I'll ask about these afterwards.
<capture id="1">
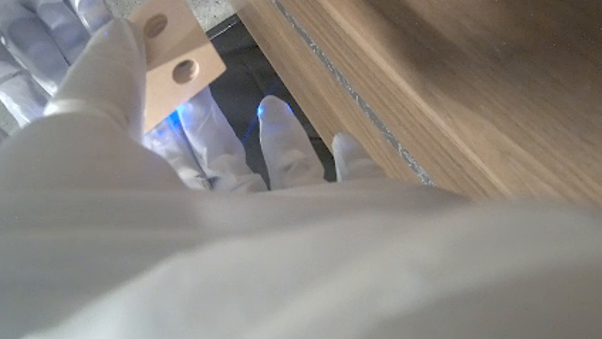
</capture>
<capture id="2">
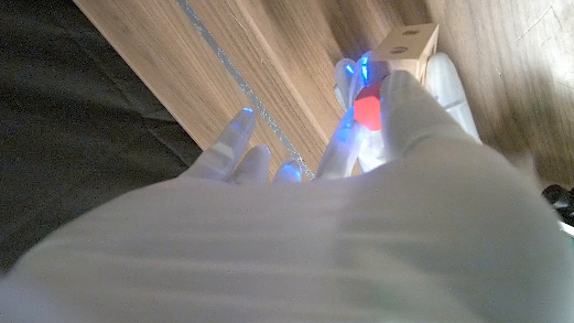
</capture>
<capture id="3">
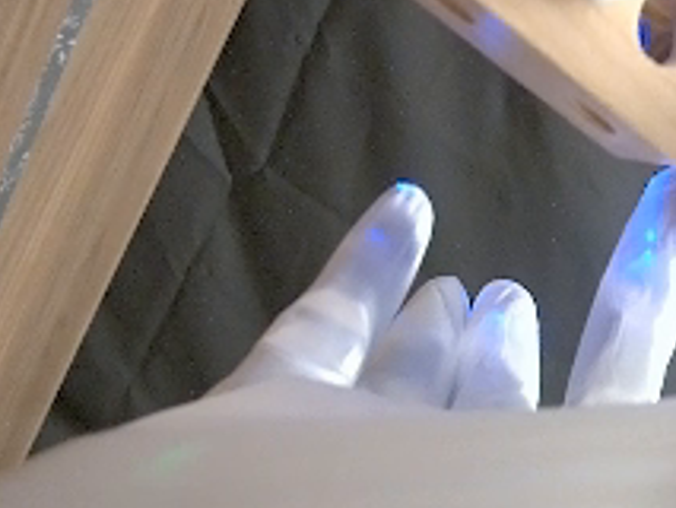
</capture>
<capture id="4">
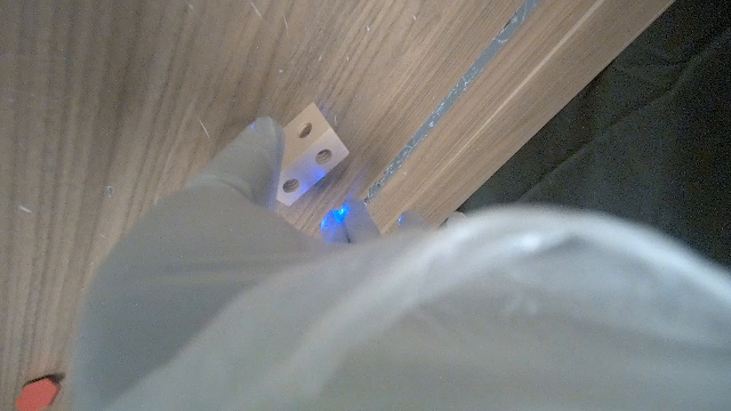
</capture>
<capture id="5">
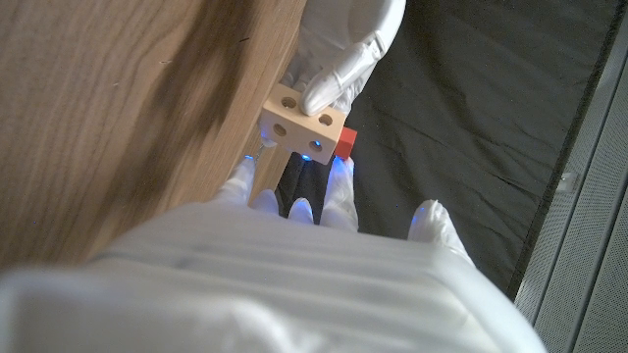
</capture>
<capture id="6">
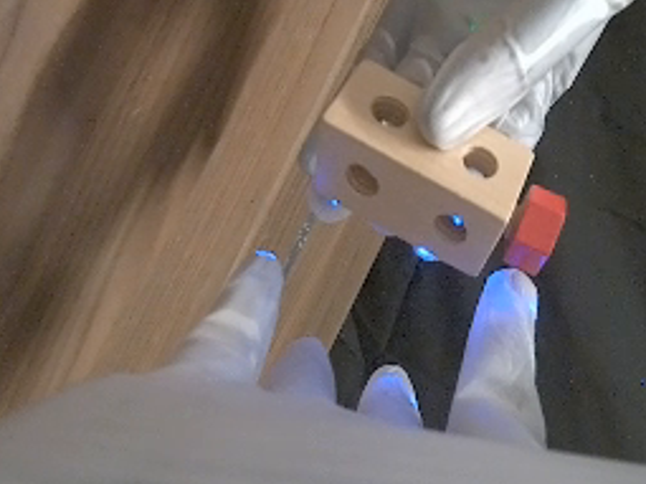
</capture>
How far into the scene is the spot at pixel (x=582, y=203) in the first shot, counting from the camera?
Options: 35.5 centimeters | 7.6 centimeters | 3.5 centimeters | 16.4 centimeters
16.4 centimeters

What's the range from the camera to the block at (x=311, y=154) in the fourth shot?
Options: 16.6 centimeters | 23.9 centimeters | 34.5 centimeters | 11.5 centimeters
16.6 centimeters

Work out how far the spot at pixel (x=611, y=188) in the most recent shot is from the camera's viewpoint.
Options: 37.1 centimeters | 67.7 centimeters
67.7 centimeters

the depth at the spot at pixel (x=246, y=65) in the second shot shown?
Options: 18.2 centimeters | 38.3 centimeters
38.3 centimeters

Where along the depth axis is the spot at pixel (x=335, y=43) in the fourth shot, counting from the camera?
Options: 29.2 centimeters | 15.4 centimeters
15.4 centimeters

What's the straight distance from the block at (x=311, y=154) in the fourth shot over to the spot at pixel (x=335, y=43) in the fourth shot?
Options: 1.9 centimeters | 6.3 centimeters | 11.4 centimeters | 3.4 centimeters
6.3 centimeters

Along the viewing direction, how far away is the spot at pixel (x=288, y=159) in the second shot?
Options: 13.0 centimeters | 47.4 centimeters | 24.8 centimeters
47.4 centimeters

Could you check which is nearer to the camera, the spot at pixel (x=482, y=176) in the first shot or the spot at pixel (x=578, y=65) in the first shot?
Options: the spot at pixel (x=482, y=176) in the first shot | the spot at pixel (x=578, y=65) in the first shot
the spot at pixel (x=578, y=65) in the first shot

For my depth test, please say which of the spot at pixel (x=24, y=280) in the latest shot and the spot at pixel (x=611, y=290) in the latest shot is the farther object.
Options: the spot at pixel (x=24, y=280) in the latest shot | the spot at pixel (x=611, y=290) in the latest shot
the spot at pixel (x=611, y=290) in the latest shot

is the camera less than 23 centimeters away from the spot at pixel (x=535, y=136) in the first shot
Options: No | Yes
Yes

